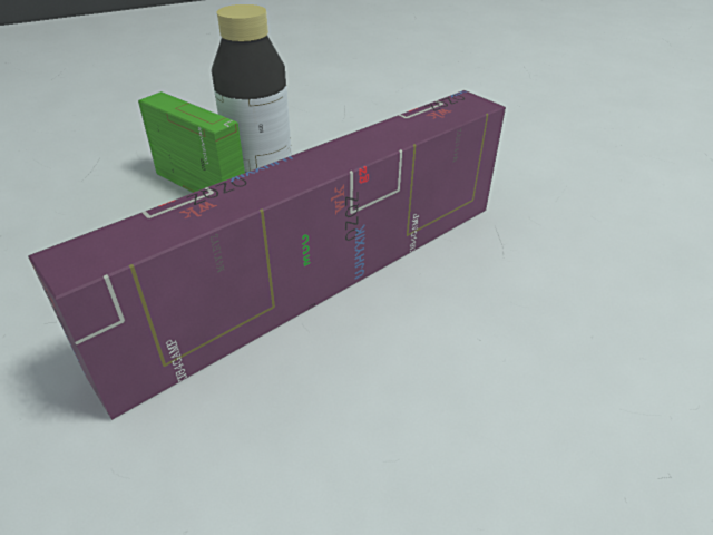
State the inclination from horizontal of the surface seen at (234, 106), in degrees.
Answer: 90°
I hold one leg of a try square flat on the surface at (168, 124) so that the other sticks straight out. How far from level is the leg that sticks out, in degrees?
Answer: 0°
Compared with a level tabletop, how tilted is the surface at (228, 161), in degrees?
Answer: 90°
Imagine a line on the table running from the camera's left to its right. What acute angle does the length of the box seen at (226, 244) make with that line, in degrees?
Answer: 40°
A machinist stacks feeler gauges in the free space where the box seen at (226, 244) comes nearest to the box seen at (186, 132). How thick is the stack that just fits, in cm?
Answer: 8 cm
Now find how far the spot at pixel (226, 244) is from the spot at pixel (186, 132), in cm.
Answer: 15 cm
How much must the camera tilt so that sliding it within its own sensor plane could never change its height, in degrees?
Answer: 50°
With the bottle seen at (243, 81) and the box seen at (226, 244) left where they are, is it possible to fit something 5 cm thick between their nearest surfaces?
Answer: Yes
